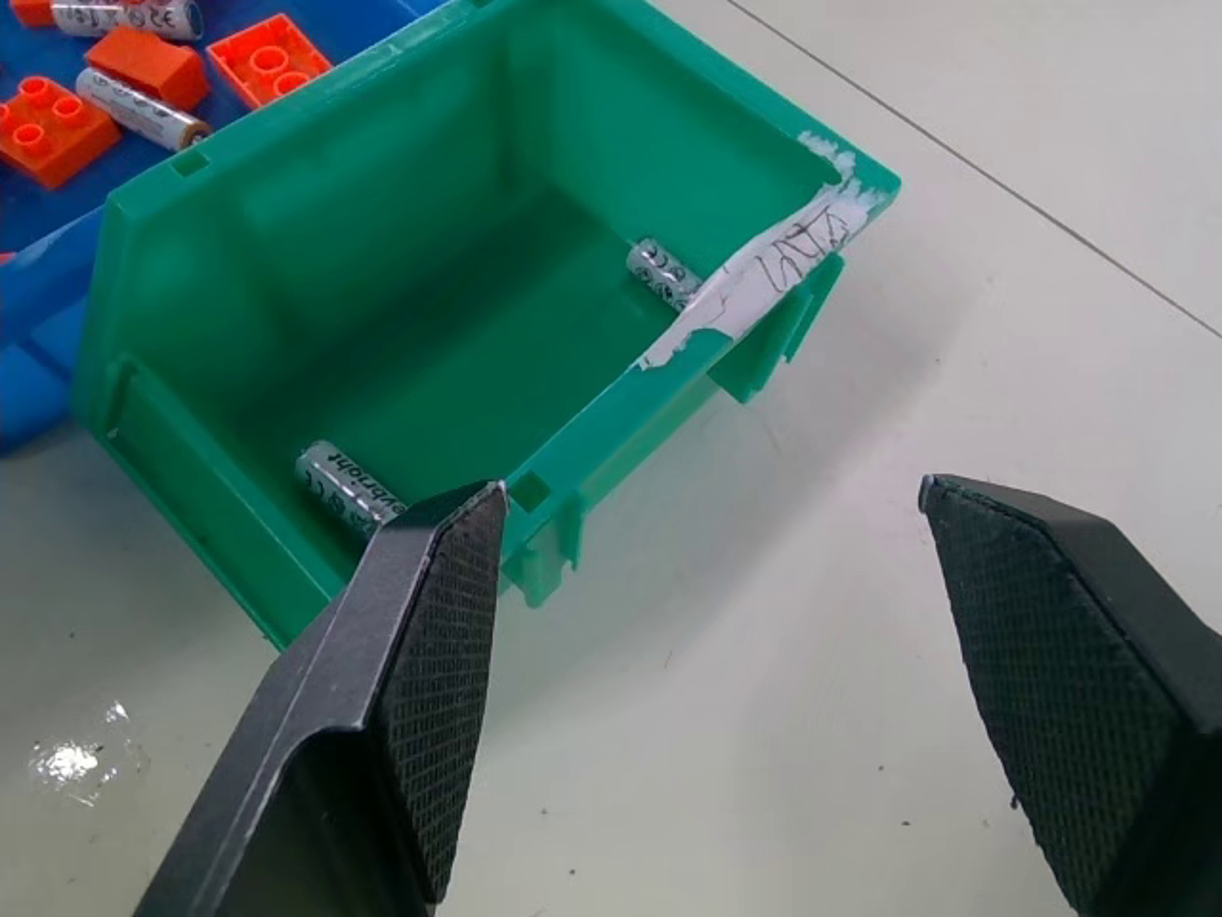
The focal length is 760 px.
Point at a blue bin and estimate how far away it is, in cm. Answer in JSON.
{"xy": [58, 243], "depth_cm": 17.7}
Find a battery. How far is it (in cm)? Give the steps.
Position in the image: (350, 491)
Edge pixels: (331, 508), (363, 471)
Size in the image = √((363 − 331)² + (508 − 471)²) = 49 px
True size ≈ 1.4 cm
Distance = focal length × true size / size in the image = 760 × 1.4 / 49 = 21.7 cm
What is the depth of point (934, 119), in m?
0.308
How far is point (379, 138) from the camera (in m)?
0.205
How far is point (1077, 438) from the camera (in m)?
0.248
